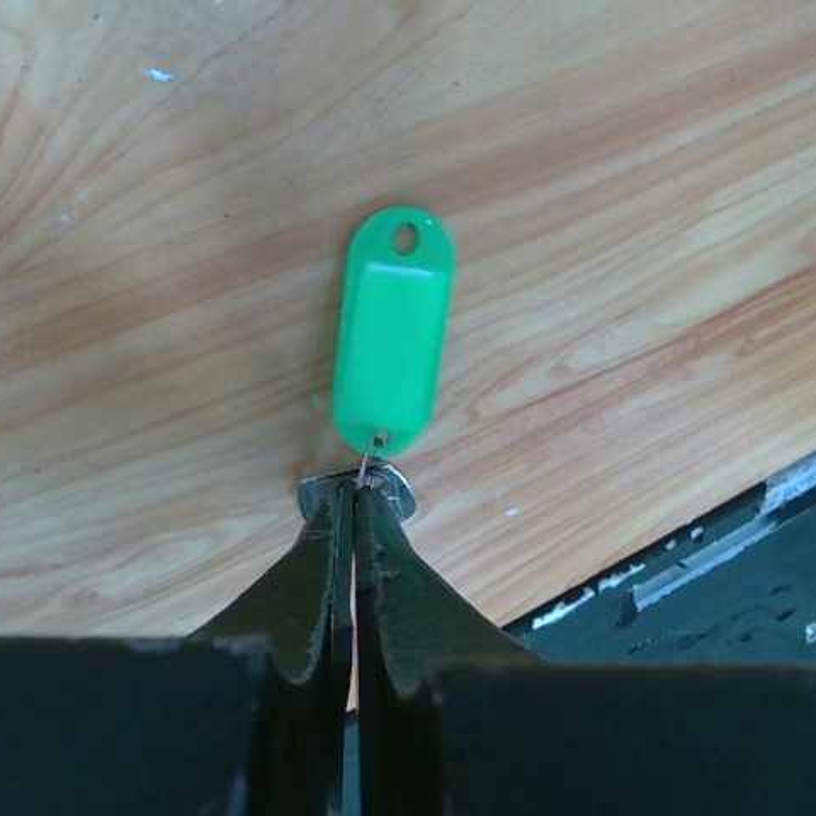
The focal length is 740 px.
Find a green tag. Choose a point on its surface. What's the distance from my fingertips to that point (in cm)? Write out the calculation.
Where the fingertips would meet: pixel (353, 501), depth ~ 14.9 cm
Green tag: pixel (398, 254), depth ~ 13.6 cm
Forward = object depth - fingertip depth = 13.6 - 14.9 = -1.3 cm
Right of the fingertips ~ 0.9 cm
Down from the fingertips ~ -4.7 cm
Total distance = sqrt(forward**2 + right**2 + down**2) = sqrt((-1.3)**2 + 0.9**2 + (-4.7)**2) = 5.0 cm
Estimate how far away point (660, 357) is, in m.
0.18
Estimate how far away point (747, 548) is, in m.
0.24
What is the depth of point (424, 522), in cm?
17.8
